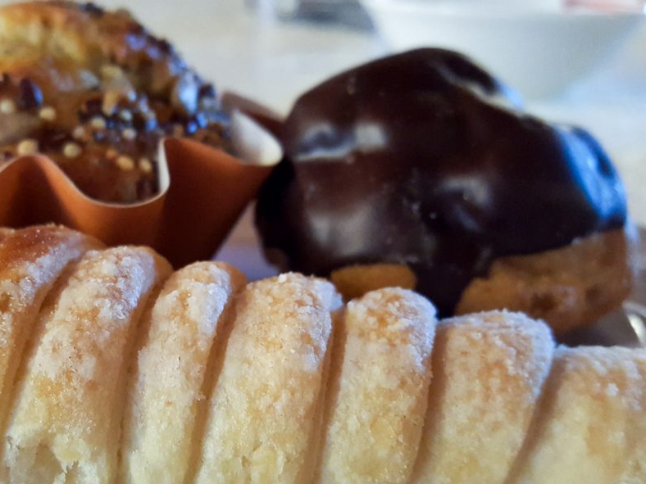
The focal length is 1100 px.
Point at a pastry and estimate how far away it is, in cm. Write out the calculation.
Position in the image: (447, 193)
Opposite edges: (283, 142), (632, 250)
Span in the image = √((632 − 283)² + (250 − 142)²) = 365 px
True span ≈ 5.0 cm
Distance from the camera = focal length × true span ÷ span in the image = 1100 × 5.0 ÷ 365 = 15.1 cm
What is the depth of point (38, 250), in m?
0.131
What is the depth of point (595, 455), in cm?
12.6
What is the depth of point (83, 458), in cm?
12.1
